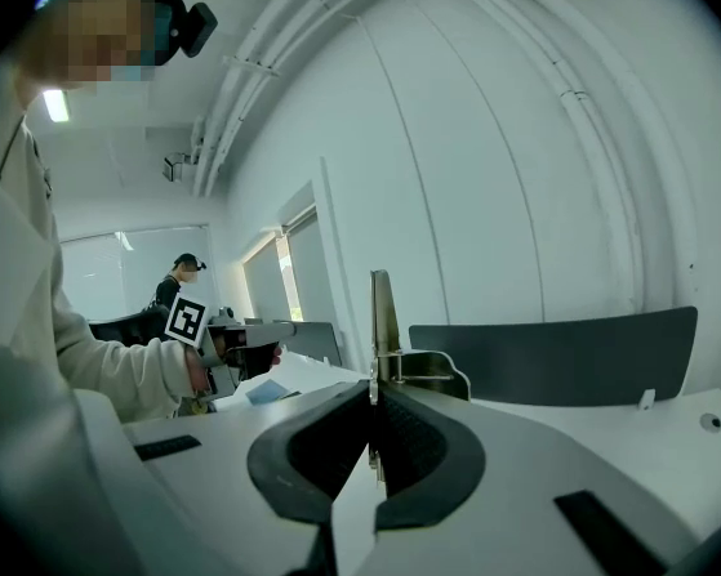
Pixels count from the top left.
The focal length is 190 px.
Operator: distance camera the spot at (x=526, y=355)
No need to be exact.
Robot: Roughly 0.38 m.
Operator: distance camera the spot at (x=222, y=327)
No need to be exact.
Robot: Roughly 0.25 m.
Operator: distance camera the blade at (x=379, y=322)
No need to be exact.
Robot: Roughly 0.13 m.
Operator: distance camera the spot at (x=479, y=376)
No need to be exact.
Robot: Roughly 0.48 m.
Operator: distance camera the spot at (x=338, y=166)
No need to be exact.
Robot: Roughly 0.86 m.
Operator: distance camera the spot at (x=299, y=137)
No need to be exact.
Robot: Roughly 1.04 m.
